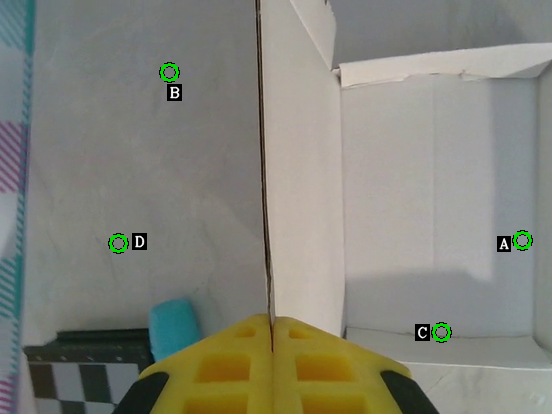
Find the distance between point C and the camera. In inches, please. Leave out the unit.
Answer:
9.8
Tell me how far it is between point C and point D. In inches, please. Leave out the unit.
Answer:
12.6
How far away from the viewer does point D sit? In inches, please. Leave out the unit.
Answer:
14.5
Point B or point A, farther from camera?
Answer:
point B
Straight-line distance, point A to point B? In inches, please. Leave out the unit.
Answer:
12.9
